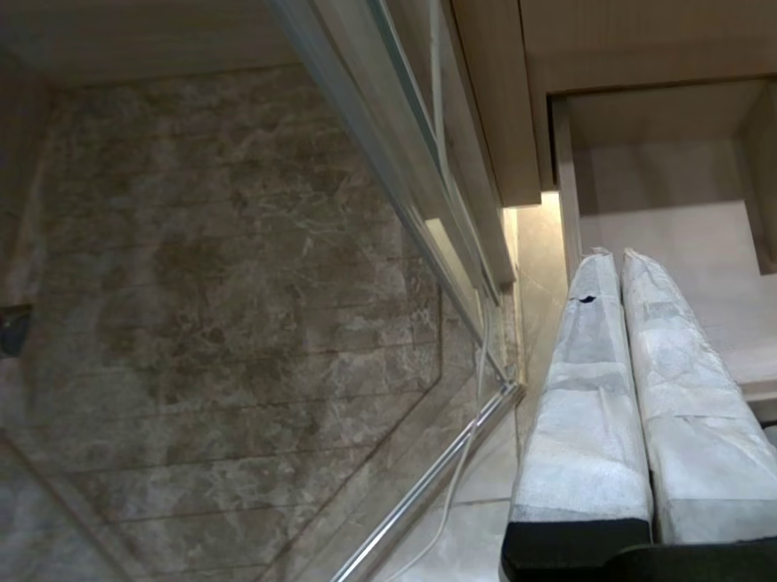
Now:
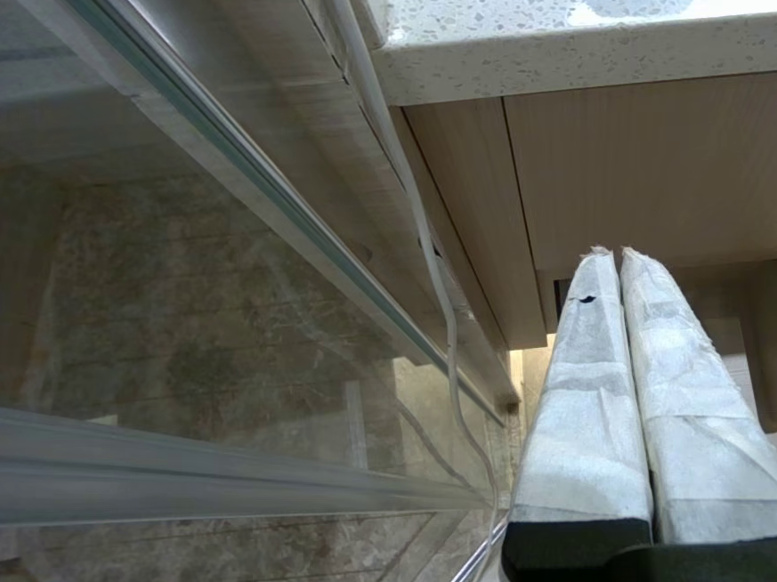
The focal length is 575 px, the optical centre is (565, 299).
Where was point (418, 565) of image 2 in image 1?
[409, 441]
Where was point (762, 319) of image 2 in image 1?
[759, 158]
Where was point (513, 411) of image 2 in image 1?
[506, 291]
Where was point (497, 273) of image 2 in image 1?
[488, 73]
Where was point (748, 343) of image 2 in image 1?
[747, 193]
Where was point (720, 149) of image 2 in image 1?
out of view
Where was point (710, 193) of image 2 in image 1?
out of view
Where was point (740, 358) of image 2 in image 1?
[739, 209]
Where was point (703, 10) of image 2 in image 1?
out of view
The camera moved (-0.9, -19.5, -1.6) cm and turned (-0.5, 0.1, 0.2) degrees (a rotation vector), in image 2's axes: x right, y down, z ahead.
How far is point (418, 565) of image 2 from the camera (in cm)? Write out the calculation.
In image 1: (409, 441)
Lens distortion: small
With the camera's turn undone = (409, 441) rotated by (0.5, -0.1, -0.2) degrees = (409, 436)
Disparity in y = 436 - 565 = -129 px
Pixels from centre = 436 - 299 = 137 px
Depth = (focal length * move down - pixels from centre * move ahead) / disparity = (575 * (-19.5) - 137 * (-1.6)) / (-129) = (-11212.5 - (-219.2)) / (-129) = -10993.3 / (-129) = 85.2 cm
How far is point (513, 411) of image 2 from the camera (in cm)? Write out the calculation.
In image 1: (506, 291)
Lens distortion: small
With the camera's turn undone = (506, 291) rotated by (0.5, -0.1, -0.2) degrees = (505, 286)
Disparity in y = 286 - 411 = -125 px
Pixels from centre = 286 - 299 = -13 px
Depth = (focal length * move down - pixels from centre * move ahead) / disparity = (575 * (-19.5) - (-13) * (-1.6)) / (-125) = (-11212.5 - 20.8) / (-125) = -11233.3 / (-125) = 89.9 cm
